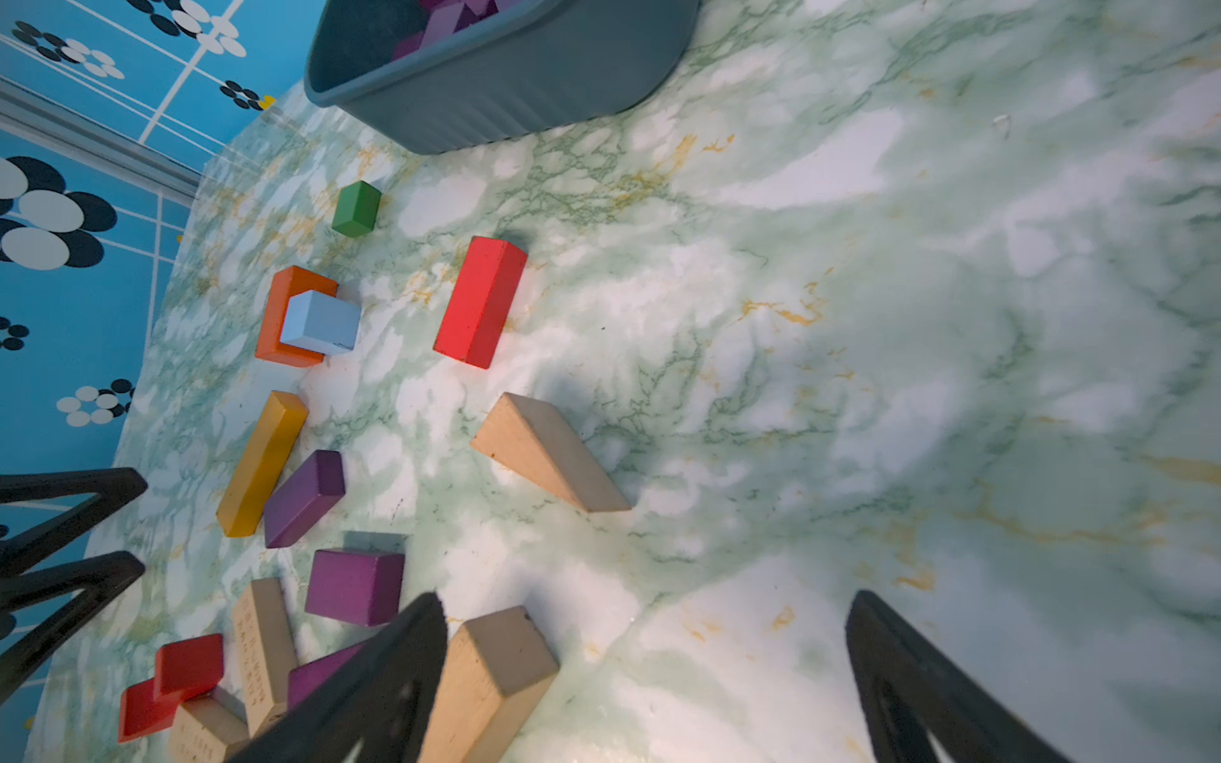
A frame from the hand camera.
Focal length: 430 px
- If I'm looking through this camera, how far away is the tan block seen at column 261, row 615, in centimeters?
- 24.3 centimeters
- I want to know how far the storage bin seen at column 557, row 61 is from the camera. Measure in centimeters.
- 17.7 centimeters
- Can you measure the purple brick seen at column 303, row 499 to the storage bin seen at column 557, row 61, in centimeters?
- 25.7 centimeters
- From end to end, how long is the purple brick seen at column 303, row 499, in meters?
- 0.067 meters
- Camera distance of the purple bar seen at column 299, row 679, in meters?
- 0.197 meters
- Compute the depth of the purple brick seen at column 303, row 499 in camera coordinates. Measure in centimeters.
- 24.7 centimeters
